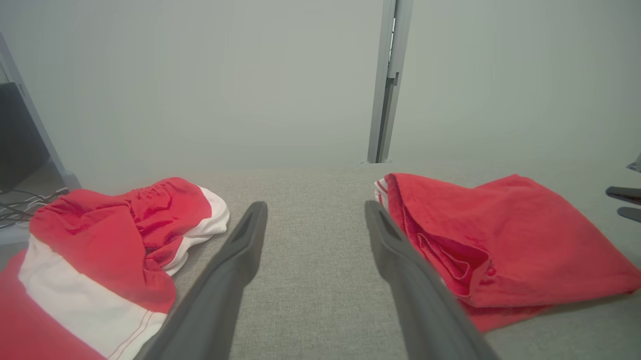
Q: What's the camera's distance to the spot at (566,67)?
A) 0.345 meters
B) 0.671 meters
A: B
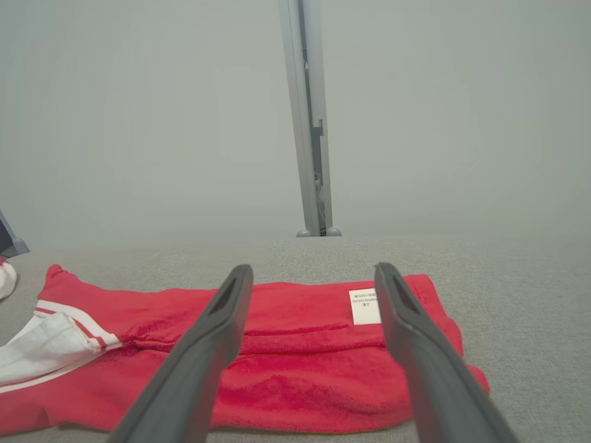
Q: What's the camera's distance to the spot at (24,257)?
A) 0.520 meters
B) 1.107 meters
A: A
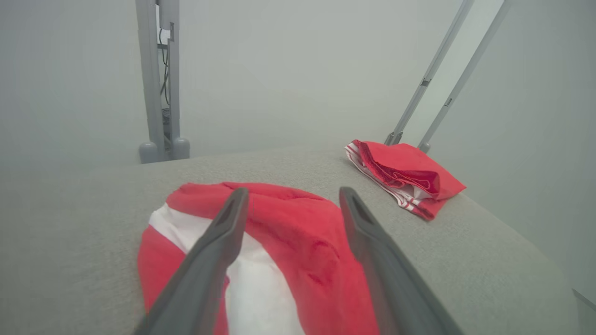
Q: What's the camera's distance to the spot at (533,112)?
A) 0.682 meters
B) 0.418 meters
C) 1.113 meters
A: A
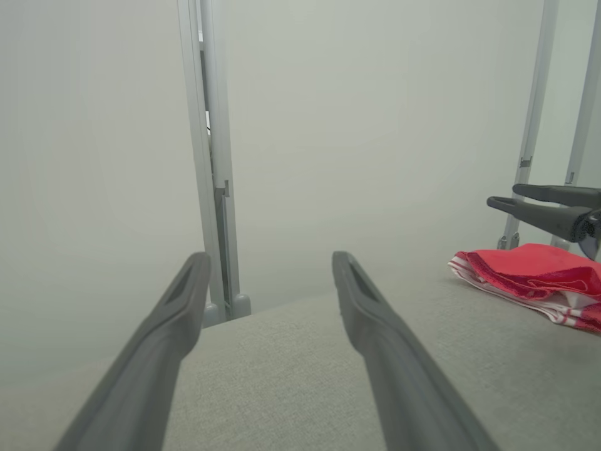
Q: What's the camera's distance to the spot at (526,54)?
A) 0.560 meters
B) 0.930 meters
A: B
